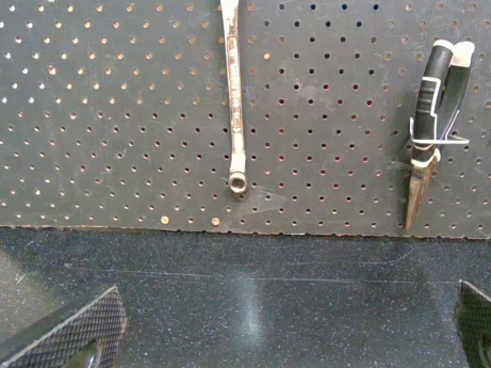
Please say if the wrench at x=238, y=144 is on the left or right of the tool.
Left.
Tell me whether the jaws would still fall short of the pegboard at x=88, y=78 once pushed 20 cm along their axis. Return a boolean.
True
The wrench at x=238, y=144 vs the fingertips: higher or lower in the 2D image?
Higher.
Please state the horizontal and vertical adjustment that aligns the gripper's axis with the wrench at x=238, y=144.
2.2 in left and 1.7 in down.
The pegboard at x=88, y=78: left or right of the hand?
Left.
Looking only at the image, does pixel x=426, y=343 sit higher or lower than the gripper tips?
Lower.
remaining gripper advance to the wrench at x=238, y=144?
8.9 in.
